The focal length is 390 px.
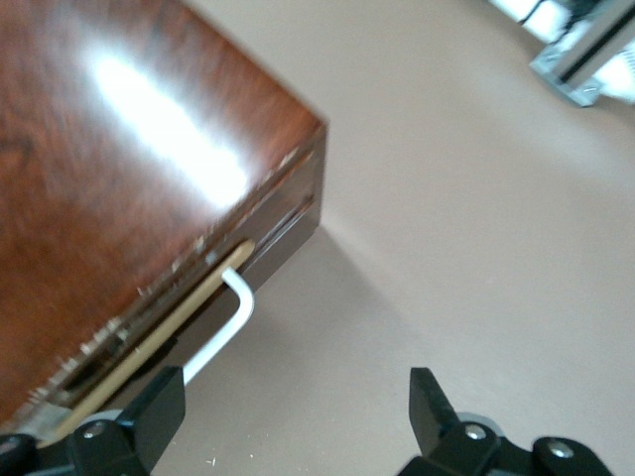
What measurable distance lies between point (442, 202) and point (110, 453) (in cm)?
37.7

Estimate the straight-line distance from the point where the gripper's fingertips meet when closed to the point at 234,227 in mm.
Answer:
86

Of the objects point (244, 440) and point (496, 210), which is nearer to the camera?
point (244, 440)

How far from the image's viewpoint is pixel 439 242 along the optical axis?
404 mm

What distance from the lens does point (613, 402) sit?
374 mm

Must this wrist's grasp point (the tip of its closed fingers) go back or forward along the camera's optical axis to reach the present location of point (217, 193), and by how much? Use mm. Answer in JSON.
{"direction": "forward", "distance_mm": 23}

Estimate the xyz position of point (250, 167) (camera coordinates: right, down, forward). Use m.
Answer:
(-0.035, -0.037, 0.191)

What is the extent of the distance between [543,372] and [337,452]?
8.54 inches

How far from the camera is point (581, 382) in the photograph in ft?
1.237

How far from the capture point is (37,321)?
0.566 feet

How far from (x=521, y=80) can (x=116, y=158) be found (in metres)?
0.446

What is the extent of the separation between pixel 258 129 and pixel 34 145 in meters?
0.112

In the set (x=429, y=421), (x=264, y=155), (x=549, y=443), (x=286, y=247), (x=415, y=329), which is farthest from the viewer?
(x=415, y=329)

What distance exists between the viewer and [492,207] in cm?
41.3

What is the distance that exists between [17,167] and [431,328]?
1.148ft

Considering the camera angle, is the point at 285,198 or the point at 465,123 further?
the point at 465,123

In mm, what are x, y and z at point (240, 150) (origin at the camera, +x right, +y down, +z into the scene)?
(-40, -46, 192)

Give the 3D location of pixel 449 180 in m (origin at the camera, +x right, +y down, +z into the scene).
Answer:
(0.141, -0.067, 0.418)

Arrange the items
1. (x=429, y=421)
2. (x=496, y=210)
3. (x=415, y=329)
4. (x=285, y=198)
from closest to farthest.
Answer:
(x=429, y=421) < (x=285, y=198) < (x=415, y=329) < (x=496, y=210)

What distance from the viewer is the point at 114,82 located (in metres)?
0.199

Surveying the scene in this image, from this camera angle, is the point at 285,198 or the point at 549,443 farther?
the point at 285,198

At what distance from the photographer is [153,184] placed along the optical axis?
18.7 centimetres

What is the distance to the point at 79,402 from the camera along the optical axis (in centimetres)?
20.3

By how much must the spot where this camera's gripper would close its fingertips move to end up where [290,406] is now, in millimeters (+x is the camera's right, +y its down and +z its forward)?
(-19, 95, 204)

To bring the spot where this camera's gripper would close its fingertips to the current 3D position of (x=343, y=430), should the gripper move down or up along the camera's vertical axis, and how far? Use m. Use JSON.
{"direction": "down", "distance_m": 0.117}

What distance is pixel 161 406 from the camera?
0.435 feet

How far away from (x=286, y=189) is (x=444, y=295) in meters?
0.241
